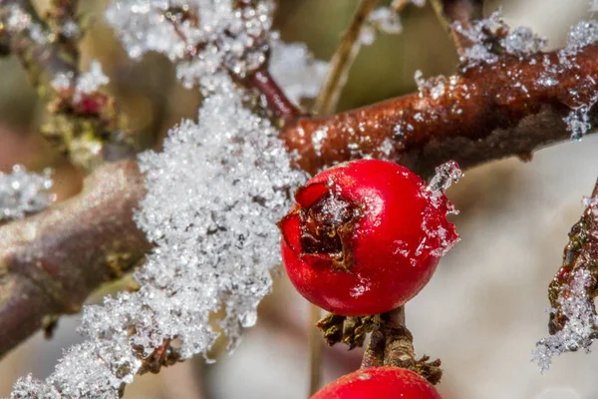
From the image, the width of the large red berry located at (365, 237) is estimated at 10 millimeters.
